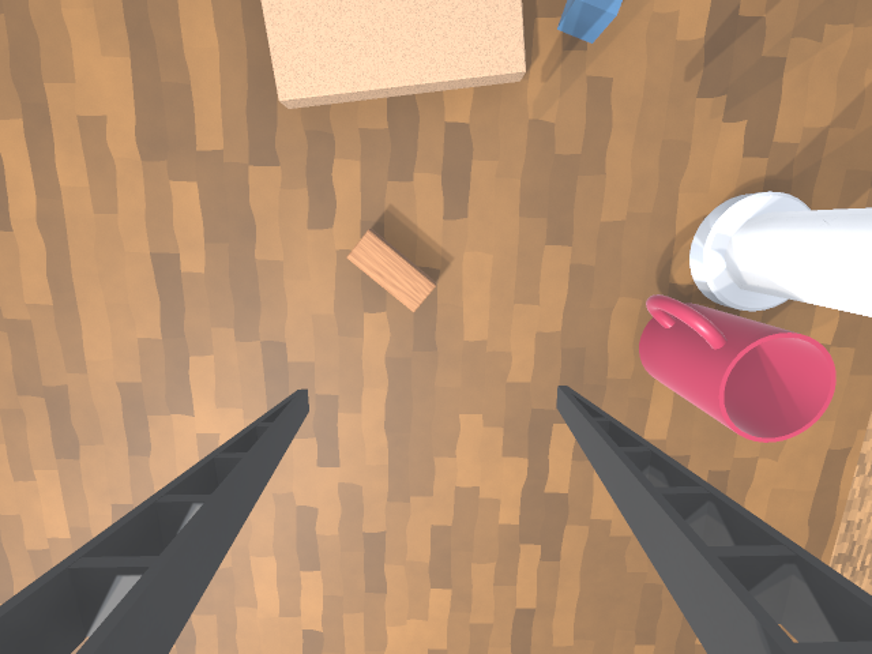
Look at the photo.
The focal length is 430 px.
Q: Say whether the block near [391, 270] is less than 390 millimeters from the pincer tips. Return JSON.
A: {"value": true}
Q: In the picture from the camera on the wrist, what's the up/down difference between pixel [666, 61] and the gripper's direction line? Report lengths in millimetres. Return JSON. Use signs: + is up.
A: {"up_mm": 173}
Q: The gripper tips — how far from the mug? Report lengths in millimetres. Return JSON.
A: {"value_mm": 285}
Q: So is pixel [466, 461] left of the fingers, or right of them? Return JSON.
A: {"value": "right"}
